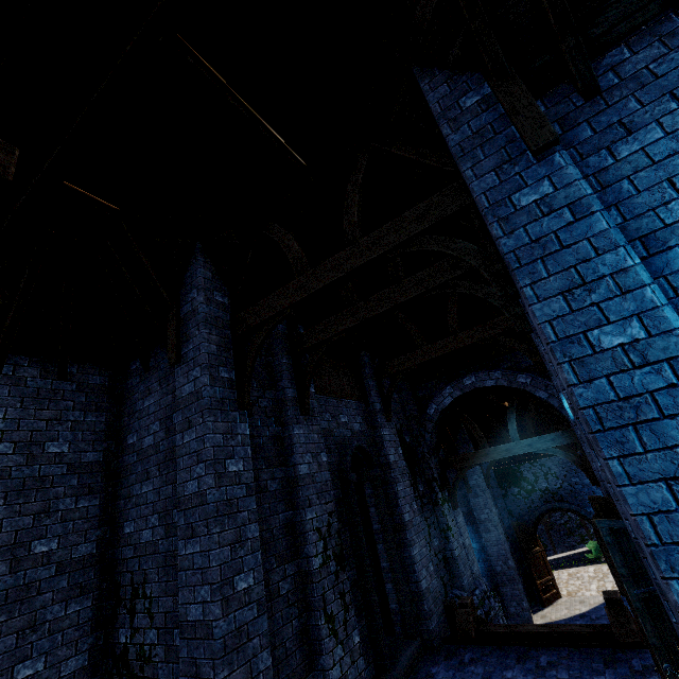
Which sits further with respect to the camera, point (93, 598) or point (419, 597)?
point (419, 597)

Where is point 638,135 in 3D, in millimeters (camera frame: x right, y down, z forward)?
(2704, -1849, 3074)

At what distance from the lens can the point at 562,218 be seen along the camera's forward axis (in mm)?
2996

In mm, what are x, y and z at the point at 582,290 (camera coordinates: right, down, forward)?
(2000, -405, 2789)

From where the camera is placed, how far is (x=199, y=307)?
5.84 metres

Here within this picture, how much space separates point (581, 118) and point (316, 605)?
7.33 meters

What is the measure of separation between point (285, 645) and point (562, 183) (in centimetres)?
684

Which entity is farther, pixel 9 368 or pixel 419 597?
pixel 419 597

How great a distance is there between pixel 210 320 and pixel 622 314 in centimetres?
547

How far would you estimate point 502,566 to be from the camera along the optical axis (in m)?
15.0

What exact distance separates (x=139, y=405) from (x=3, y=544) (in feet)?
8.69

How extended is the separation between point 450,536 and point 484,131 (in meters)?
11.2

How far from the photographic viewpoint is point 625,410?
2.47 m

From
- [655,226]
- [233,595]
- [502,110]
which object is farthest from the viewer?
[233,595]

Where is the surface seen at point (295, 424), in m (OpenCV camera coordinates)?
(-0.86, 1.67, 6.64)

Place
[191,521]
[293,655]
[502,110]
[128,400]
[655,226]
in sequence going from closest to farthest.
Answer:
[655,226] < [502,110] < [191,521] < [293,655] < [128,400]

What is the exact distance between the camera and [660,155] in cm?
295

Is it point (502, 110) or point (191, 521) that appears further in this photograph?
point (191, 521)

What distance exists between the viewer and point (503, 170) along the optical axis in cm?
340

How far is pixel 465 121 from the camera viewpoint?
3.77 metres

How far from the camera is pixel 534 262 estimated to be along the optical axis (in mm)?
3043

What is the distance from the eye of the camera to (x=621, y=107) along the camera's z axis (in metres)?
3.20

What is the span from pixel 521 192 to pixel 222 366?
15.8 feet
